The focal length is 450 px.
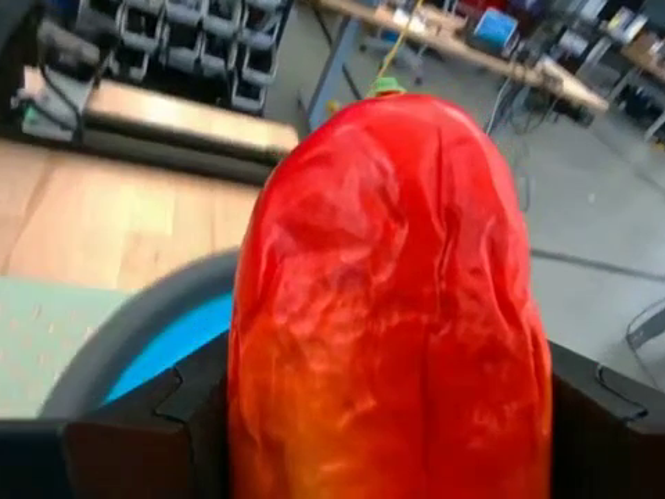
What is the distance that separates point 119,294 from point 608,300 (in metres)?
2.936

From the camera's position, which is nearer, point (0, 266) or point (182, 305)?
point (182, 305)

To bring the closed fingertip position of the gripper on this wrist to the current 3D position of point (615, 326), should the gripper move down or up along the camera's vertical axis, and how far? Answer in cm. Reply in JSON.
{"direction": "down", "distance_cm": 39.6}

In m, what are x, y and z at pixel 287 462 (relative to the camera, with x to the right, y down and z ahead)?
(-0.006, 0.031, 0.064)

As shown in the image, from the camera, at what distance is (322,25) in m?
4.154

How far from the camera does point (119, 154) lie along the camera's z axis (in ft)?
1.753

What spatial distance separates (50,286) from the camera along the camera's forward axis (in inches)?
8.74

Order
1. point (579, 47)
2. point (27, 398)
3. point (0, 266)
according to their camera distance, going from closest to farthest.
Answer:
point (27, 398) → point (0, 266) → point (579, 47)

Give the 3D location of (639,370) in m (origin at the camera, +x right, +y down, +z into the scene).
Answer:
(1.511, 0.598, 2.228)

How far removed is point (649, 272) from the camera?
310.7cm

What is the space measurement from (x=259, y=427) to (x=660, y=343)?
10.049 ft

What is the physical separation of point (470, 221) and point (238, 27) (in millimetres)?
2261

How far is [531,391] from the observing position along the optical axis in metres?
0.064

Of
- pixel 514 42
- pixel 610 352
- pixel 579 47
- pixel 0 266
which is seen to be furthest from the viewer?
pixel 579 47

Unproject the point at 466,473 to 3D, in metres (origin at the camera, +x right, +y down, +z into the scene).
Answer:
(0.018, 0.031, 0.062)

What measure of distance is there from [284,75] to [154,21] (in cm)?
119.3

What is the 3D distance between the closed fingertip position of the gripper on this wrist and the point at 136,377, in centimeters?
8.2

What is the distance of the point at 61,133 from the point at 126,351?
475 mm

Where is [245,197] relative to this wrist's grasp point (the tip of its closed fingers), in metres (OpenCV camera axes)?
(-0.121, -0.087, 0.473)

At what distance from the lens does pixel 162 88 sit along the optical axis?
214.0 centimetres

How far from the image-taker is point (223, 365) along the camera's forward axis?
2.96 inches

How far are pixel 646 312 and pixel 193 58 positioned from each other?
286.5 cm

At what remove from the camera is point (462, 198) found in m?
0.069

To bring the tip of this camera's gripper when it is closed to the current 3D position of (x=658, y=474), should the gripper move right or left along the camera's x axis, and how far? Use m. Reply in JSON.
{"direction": "right", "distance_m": 0.030}

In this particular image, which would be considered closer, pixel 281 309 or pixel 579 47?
pixel 281 309

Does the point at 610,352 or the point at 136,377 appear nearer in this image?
the point at 136,377

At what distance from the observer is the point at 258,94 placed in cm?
228.2
